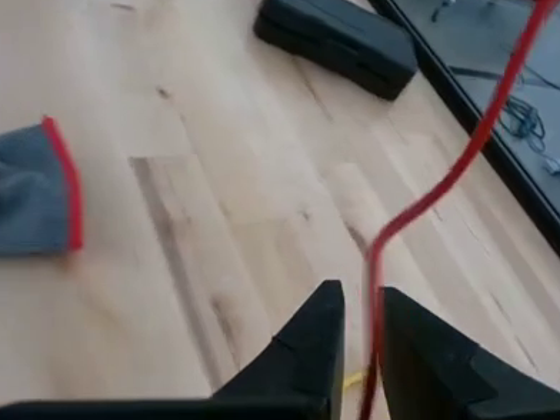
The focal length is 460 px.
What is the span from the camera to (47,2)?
0.343m

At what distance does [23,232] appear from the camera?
22.1cm

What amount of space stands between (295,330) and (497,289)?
1.071 ft

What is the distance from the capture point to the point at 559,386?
315 mm

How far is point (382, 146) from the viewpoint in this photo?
0.406 meters

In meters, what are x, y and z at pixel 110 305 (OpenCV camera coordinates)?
(-0.081, 0.046, 0.230)

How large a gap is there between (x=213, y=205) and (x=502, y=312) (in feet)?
0.759

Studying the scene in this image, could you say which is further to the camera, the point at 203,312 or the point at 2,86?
the point at 2,86

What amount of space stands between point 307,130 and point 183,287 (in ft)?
0.586

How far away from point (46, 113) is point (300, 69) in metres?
0.223

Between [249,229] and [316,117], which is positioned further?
[316,117]

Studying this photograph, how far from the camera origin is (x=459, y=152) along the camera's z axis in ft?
1.497

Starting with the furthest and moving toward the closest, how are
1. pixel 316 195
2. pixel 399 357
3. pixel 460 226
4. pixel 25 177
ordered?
1. pixel 460 226
2. pixel 316 195
3. pixel 25 177
4. pixel 399 357

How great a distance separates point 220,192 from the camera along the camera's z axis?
0.300 m

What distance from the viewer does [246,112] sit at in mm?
357

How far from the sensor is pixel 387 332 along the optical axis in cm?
8.9

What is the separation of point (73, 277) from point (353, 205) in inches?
7.67

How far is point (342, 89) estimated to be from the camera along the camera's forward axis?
433 mm

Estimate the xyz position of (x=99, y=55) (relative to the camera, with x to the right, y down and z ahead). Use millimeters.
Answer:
(-123, -107, 331)

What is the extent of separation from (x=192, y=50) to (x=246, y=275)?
0.201 metres

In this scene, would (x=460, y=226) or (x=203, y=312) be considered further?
(x=460, y=226)

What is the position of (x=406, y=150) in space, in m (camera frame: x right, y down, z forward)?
(0.116, -0.054, 0.417)

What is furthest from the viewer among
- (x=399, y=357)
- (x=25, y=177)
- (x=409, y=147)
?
(x=409, y=147)
